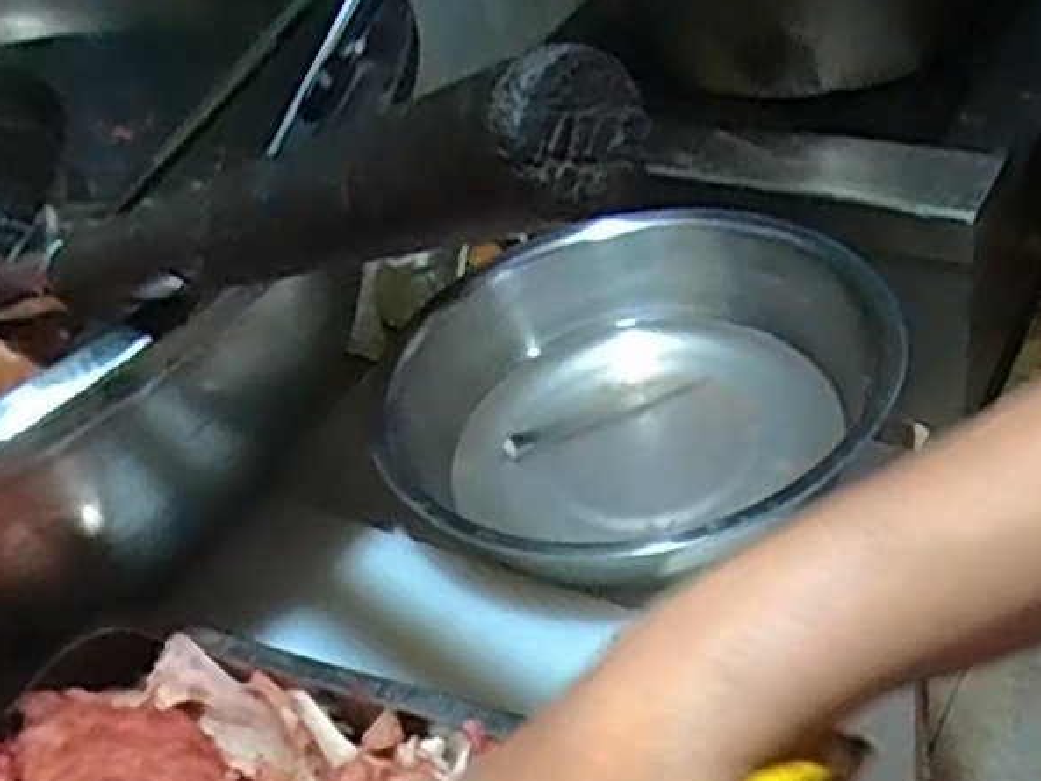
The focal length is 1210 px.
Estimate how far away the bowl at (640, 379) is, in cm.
67.0
